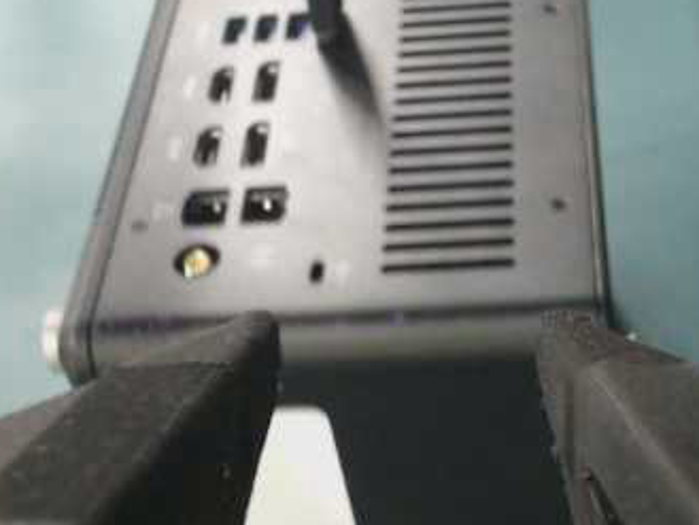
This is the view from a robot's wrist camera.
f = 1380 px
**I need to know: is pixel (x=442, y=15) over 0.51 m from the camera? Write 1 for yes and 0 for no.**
0

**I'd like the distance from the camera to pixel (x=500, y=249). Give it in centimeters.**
29.6 cm.

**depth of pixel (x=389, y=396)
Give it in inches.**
11.6 in.

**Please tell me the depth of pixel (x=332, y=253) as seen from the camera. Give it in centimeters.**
30.2 cm.

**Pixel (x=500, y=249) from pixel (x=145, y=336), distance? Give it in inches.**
3.1 in.

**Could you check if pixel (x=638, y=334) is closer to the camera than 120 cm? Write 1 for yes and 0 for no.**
1

